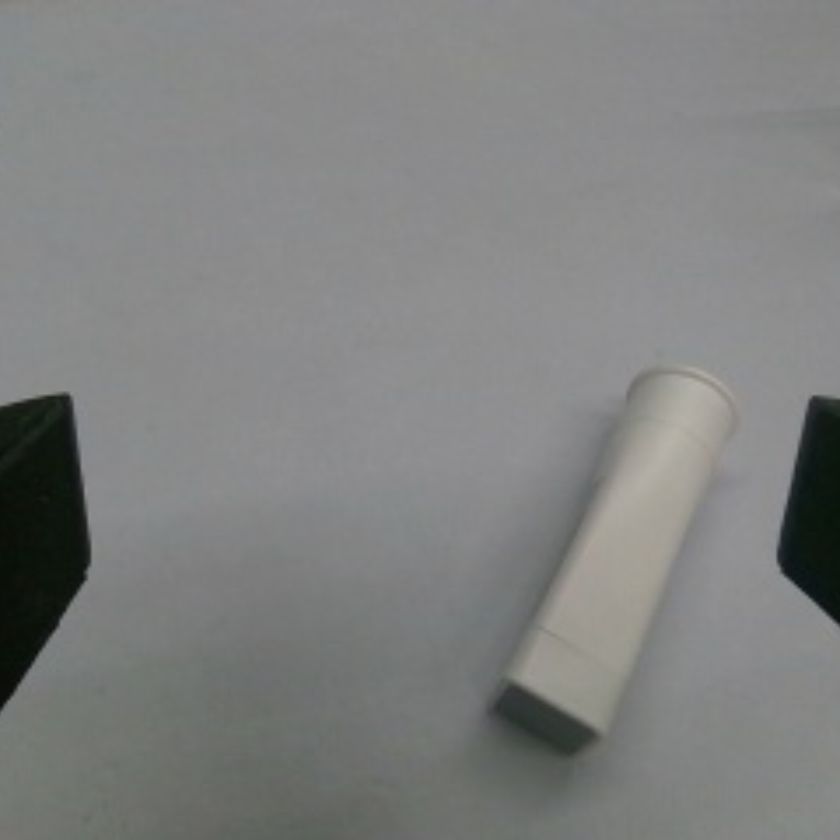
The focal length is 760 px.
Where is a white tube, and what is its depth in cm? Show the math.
Pixel: (617, 554)
Edge pixels: (576, 537), (666, 576)
Size in pixels = √((666 - 576)² + (576 - 537)²) = 98 px
Actual size ≈ 1.9 cm
Distance from the camera = focal length · actual size / size in pixels = 760 · 1.9 / 98 = 14.7 cm
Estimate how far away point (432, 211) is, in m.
0.252
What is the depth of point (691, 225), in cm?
26.1
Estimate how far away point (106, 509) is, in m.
0.174
